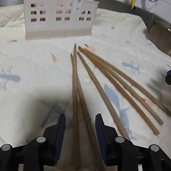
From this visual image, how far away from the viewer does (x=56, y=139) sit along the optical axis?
77 millimetres

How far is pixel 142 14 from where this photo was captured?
1.570 ft

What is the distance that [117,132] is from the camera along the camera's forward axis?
148 mm

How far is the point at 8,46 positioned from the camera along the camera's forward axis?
230 mm

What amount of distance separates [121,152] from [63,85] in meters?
0.141

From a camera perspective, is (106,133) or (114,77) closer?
(106,133)

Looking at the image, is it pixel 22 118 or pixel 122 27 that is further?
pixel 122 27

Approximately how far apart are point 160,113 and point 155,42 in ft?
1.143

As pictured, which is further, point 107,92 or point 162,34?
point 162,34

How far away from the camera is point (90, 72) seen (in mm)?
213

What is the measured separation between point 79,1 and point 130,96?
242 millimetres

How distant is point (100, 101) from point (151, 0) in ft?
1.847

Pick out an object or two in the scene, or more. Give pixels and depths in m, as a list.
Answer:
- cream house-shaped utensil holder (58, 13): 0.240 m
- cream quilted cloth (2, 78): 0.169 m

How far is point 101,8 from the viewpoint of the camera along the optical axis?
384 mm

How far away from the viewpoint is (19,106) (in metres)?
0.145

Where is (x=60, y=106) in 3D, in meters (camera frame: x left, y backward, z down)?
(0.035, -0.161, 0.029)

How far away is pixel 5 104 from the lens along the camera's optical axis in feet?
0.463

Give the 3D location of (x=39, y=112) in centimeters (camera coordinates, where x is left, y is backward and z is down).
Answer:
(6.2, -14.7, 3.6)
